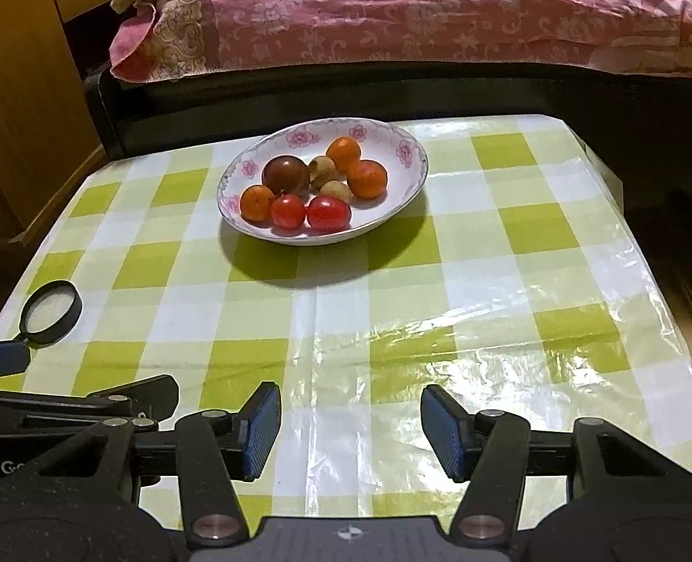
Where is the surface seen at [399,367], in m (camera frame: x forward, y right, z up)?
(0.280, 0.033, -0.054)

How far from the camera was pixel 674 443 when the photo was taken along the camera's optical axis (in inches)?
7.83

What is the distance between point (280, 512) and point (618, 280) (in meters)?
0.274

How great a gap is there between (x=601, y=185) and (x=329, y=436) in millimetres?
322

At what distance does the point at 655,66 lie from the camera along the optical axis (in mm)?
388

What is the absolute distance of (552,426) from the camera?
23.0 centimetres

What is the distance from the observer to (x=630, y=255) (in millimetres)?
298

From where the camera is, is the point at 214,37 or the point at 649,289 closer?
the point at 649,289

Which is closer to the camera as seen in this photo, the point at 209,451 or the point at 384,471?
the point at 209,451

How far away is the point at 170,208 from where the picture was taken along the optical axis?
0.431m

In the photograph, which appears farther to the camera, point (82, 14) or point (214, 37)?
point (82, 14)

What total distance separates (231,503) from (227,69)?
1.618ft

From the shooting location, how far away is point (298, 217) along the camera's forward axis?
361mm

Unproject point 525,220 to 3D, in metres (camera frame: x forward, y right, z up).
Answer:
(0.349, 0.147, 0.050)

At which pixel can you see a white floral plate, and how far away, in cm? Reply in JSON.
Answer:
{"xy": [408, 153], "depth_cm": 39.6}

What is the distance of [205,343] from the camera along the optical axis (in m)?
0.313

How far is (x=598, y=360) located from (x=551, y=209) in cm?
15.0

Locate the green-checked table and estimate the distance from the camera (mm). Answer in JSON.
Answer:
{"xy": [502, 294], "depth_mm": 304}

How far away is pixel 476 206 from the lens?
37.1 centimetres

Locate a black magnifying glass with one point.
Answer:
[52, 313]

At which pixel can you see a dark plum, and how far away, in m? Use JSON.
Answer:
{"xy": [284, 175], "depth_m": 0.377}
